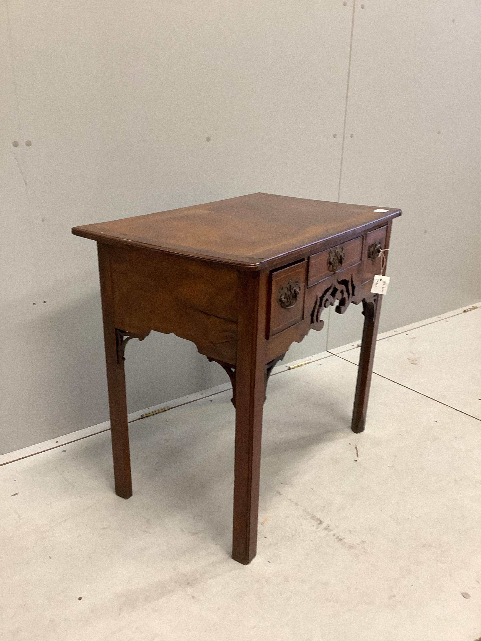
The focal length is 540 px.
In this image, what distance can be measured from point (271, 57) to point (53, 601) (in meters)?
1.84

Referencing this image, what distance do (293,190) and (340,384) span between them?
0.83 m

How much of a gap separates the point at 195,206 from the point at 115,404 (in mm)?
650

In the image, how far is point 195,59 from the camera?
179 cm

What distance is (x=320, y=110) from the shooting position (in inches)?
85.7

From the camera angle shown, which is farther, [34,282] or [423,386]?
[423,386]

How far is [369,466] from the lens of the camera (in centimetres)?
177

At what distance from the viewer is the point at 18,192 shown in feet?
5.16

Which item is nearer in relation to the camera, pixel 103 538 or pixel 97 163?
pixel 103 538

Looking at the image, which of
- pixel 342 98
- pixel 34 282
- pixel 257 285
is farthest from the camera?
pixel 342 98

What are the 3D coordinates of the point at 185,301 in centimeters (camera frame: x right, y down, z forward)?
(-13, -5, 125)

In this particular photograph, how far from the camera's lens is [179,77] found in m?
1.77

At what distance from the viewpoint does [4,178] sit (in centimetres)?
154

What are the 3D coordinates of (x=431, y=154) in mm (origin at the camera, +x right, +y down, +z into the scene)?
(953, -829, 2697)

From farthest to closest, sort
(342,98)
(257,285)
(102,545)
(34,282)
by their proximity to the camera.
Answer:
(342,98), (34,282), (102,545), (257,285)

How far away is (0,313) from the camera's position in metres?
1.64

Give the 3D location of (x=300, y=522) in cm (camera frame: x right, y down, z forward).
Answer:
(17, 57, 151)

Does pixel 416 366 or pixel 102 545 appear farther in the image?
pixel 416 366

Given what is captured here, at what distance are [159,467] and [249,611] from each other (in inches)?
23.9

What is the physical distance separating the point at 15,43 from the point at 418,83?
1.80 m

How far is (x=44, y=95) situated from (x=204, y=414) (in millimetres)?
1187

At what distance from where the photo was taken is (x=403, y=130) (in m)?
2.52

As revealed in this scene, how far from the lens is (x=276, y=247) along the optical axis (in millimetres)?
1188
